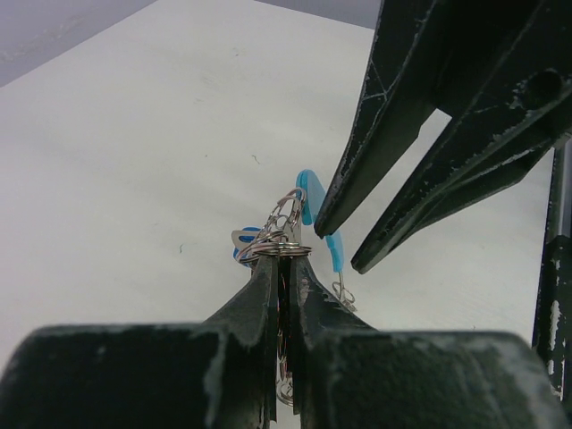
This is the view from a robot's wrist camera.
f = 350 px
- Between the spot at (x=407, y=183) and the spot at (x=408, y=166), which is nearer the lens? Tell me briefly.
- the spot at (x=407, y=183)
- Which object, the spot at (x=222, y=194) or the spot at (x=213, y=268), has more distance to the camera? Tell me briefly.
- The more distant is the spot at (x=222, y=194).
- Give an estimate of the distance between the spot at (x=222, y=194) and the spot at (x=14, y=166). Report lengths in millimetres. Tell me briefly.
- The distance is about 246 mm.
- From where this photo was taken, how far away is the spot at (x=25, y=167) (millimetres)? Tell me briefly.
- 392 mm.
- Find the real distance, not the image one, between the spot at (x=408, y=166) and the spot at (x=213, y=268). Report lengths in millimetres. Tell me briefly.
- Looks like 243 mm.
